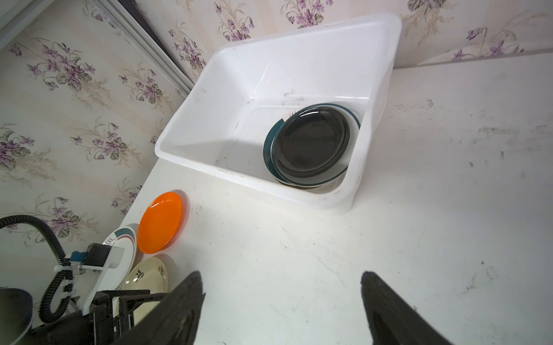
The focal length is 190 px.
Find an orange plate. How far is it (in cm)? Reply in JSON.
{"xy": [158, 228], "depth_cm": 50.7}
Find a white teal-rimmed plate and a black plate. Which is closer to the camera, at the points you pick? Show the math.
White teal-rimmed plate: pixel (121, 239), depth: about 55.4 cm
Black plate: pixel (312, 139), depth: about 39.0 cm
Depths: 39.0 < 55.4
Closer to the camera: black plate
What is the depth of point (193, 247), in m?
0.444
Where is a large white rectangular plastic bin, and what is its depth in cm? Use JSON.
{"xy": [275, 74], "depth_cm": 50.9}
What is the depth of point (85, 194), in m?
0.571
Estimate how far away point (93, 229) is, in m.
0.595
